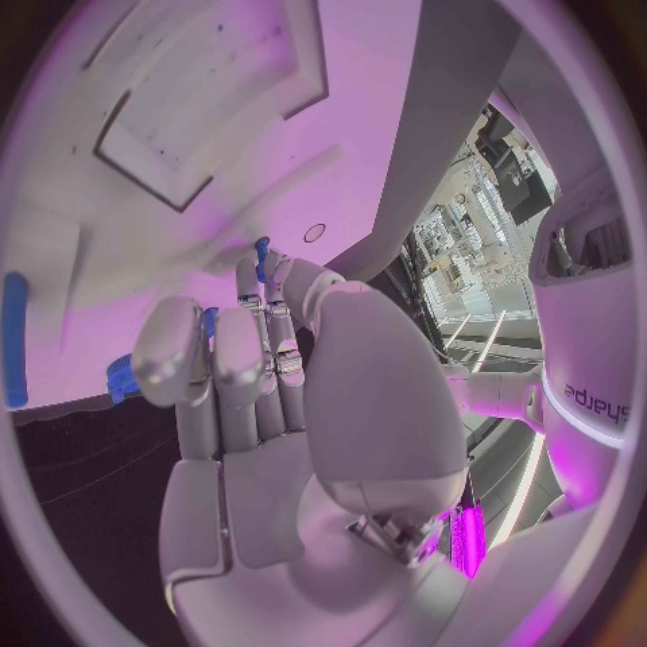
Q1. 3.1 cm: is point (x=267, y=157) farther than that from the camera?
a. No
b. Yes
A1. b

Q2. Verify: point (x=398, y=221) has smaller depth from the camera than point (x=286, y=208).
a. Yes
b. No
A2. b

Q3. Please tell me the depth of point (x=264, y=221) as seen from the camera.
a. 11.1 cm
b. 20.0 cm
A3. a

Q4. How far from the camera would you say point (x=432, y=243) is?
a. 278.9 cm
b. 33.0 cm
c. 136.9 cm
d. 67.2 cm
A4. a

Q5. In this picture, how far from the camera is point (x=272, y=231)?
a. 12.3 cm
b. 21.3 cm
A5. a

Q6. What's the range from the camera to point (x=229, y=282)?
a. 14.4 cm
b. 8.8 cm
c. 5.4 cm
d. 3.3 cm
A6. a

Q7. Could you work out the distance between point (x=267, y=157) and point (x=272, y=231)?
a. 3.6 cm
b. 7.8 cm
c. 5.3 cm
d. 2.4 cm
A7. c

